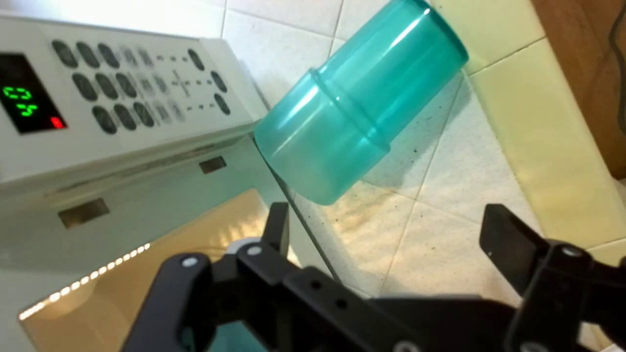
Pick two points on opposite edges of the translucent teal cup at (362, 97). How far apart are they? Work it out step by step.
Real size ≈ 14.3 cm
Edge pixels: (280, 176), (444, 21)
Apparent size = √((444 − 280)² + (176 − 21)²) = 226 px
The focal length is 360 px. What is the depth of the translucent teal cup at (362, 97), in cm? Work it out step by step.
Depth = focal length × real size / apparent size = 360 × 14.3 / 226 = 22.8 cm
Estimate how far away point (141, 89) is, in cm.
21.2
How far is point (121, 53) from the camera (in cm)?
21.2
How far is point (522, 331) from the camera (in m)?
0.07
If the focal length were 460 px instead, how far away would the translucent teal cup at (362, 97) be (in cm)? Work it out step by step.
Depth = focal length × real size / apparent size = 460 × 14.3 / 226 = 29.1 cm
